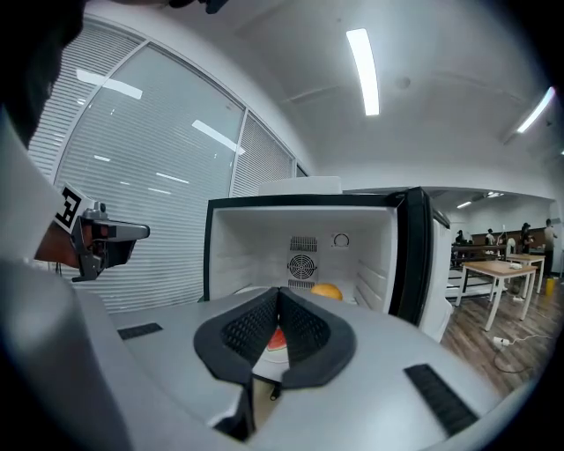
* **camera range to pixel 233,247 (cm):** 36.2
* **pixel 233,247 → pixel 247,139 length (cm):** 118.8
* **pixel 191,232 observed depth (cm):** 75.5
